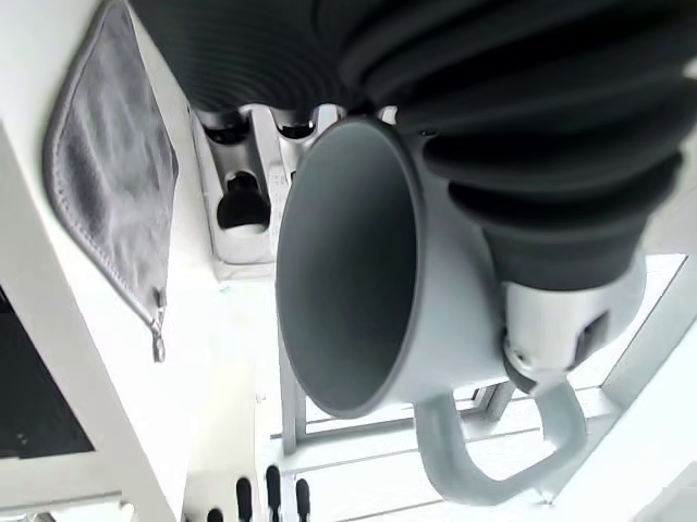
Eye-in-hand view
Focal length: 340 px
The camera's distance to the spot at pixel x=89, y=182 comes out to 9.2 inches.
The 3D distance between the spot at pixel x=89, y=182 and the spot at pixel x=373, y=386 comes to 9.8 inches.
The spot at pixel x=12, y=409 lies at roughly 12.0 inches from the camera.
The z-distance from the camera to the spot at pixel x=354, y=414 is 3.8 inches.
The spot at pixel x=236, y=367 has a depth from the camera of 29.5 inches.
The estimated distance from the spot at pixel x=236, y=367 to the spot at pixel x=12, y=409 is 17.9 inches.
